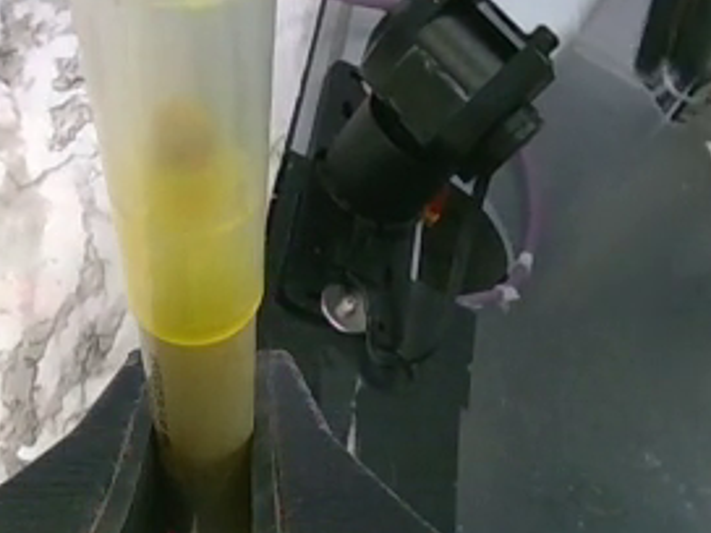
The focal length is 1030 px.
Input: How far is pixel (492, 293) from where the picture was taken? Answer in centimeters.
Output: 60 cm, roughly.
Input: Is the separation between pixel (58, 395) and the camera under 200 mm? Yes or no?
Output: no
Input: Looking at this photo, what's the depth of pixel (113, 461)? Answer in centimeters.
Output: That's 10 cm.
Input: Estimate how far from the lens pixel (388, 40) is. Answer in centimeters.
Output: 48 cm or so.
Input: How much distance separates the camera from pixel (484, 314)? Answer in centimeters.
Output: Approximately 59 cm.
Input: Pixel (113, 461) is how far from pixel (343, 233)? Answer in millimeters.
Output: Roughly 455 mm in a straight line.
